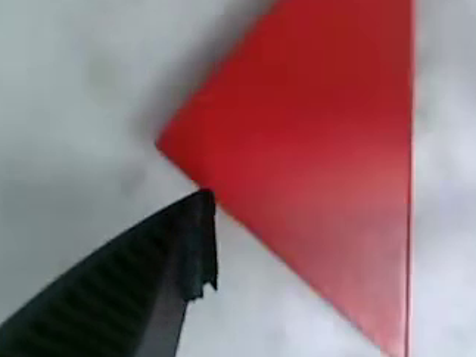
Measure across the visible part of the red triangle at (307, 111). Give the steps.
Physical size ≈ 4.8 cm
Endpoints: (182, 109), (412, 113)
Size in pixels = √((412 − 182)² + (113 − 109)²) = 230 px
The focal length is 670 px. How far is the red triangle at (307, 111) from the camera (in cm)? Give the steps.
Depth = focal length × physical size / size in pixels = 670 × 4.8 / 230 = 14.0 cm
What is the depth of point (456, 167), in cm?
14.7
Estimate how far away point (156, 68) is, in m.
0.15
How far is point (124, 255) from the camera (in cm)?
10.8
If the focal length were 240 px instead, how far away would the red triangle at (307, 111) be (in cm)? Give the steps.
Depth = focal length × physical size / size in pixels = 240 × 4.8 / 230 = 5.0 cm
